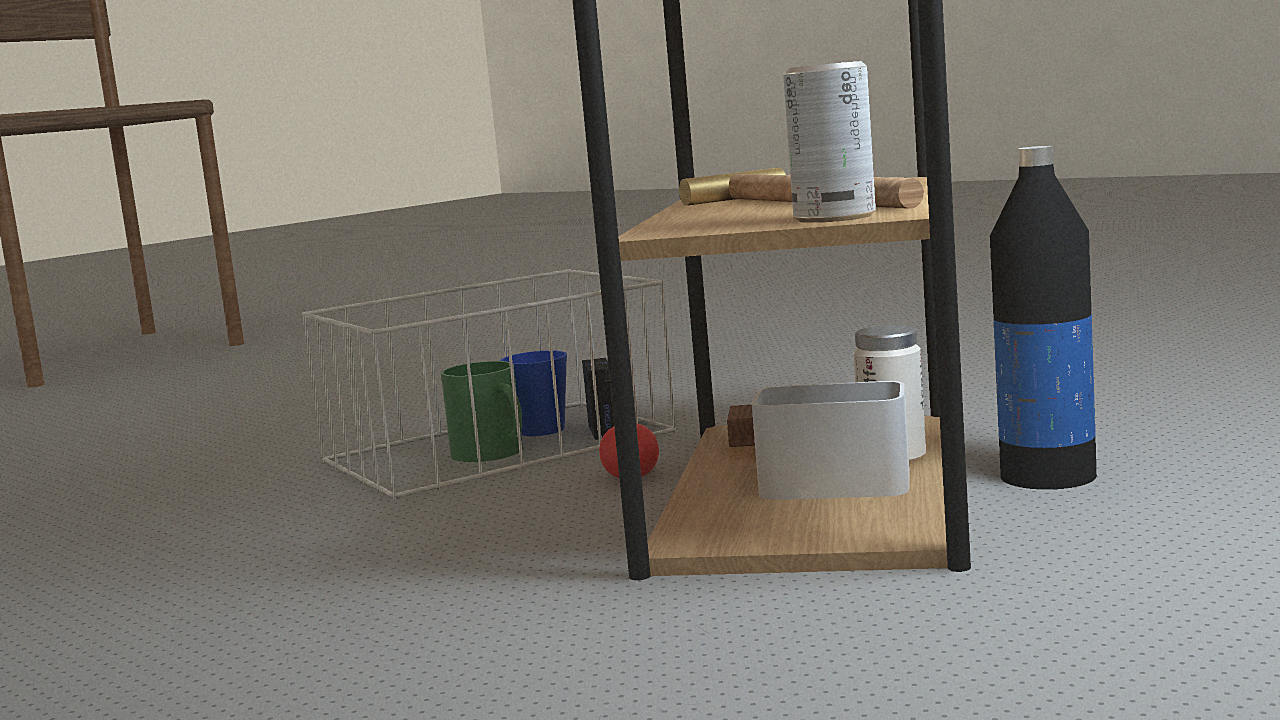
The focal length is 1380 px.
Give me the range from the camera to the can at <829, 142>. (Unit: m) 1.07
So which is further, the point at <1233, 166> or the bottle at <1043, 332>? point at <1233, 166>
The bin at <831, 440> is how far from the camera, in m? 1.25
